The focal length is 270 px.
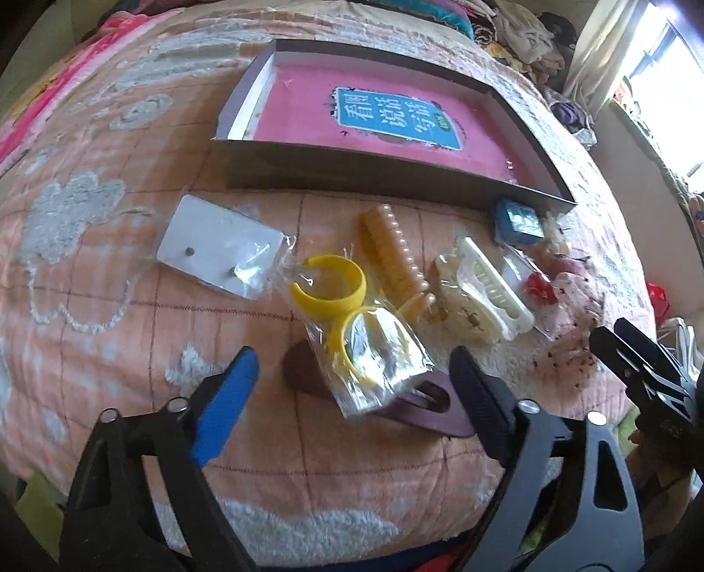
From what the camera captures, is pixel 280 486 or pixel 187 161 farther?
pixel 187 161

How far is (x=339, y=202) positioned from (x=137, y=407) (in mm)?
169

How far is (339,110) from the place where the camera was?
21.0 cm

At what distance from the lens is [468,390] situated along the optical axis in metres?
0.088

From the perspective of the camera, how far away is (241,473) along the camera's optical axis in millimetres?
99

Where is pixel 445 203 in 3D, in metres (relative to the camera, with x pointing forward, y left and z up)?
(0.185, -0.068, 0.057)

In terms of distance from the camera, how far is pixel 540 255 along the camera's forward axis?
0.622 feet

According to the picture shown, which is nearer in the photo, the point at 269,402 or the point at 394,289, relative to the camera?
the point at 269,402

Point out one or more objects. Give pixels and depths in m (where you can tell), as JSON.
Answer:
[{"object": "shallow cardboard box", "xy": [374, 172], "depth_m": 0.154}, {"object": "pearl hair clip", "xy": [396, 260], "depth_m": 0.143}, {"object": "clear packet", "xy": [352, 326]}, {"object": "white earring card", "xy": [220, 247], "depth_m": 0.129}, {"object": "peach quilt", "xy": [132, 273], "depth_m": 0.119}]

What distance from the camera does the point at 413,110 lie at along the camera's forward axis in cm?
23.3

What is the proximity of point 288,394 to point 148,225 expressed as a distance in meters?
0.132

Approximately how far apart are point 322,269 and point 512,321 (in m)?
0.118

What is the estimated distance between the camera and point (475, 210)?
0.625 ft

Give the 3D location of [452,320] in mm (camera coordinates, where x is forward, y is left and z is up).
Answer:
(149, -59, -23)

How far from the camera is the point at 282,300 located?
136 mm

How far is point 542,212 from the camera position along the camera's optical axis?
7.38 inches

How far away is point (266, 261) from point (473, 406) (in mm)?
120

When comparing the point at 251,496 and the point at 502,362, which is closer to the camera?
the point at 251,496
